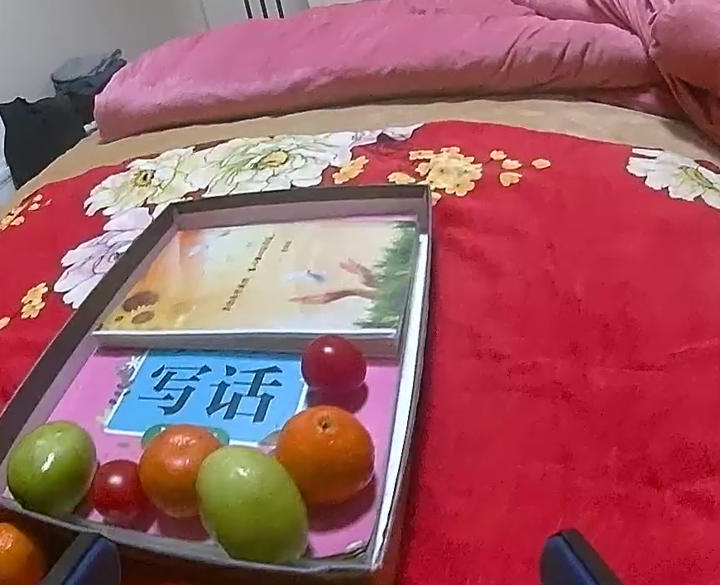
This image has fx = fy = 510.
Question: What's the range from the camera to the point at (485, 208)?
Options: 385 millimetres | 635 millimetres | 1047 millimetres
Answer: 385 millimetres

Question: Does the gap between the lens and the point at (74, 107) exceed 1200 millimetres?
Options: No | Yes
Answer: Yes

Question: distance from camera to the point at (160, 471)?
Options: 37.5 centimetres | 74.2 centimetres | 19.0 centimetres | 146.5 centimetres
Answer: 19.0 centimetres

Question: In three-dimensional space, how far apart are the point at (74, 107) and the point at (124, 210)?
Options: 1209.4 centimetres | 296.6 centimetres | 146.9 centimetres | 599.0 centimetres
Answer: 146.9 centimetres

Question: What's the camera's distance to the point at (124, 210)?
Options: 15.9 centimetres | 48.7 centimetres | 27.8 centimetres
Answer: 48.7 centimetres

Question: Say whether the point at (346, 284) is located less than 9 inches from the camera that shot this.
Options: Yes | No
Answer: No

